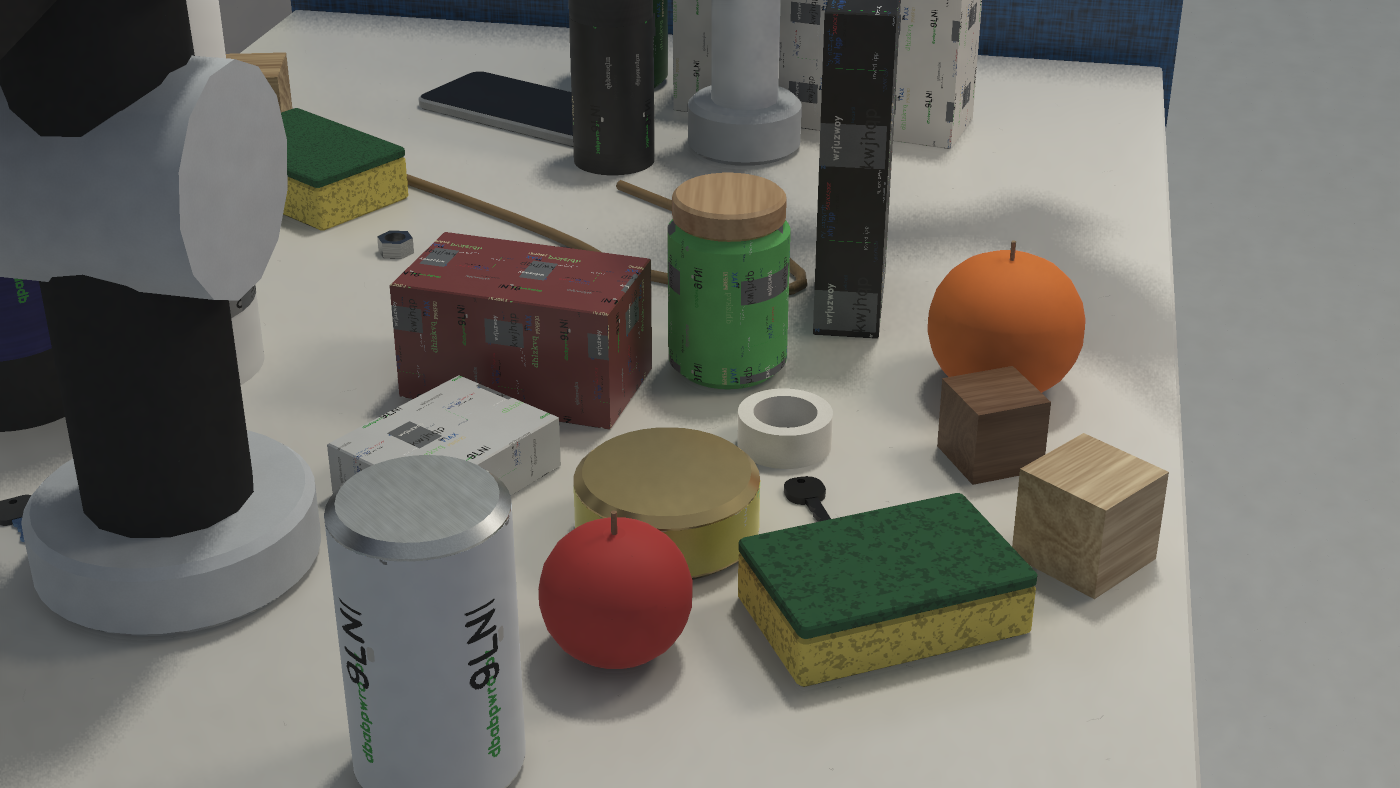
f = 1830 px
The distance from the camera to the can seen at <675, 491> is 82 cm.
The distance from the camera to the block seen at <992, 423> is 87 cm.
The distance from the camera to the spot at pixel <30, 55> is 68 cm.
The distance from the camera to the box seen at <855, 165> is 97 cm.
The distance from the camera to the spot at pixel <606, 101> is 120 cm.
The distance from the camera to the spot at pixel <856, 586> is 76 cm.
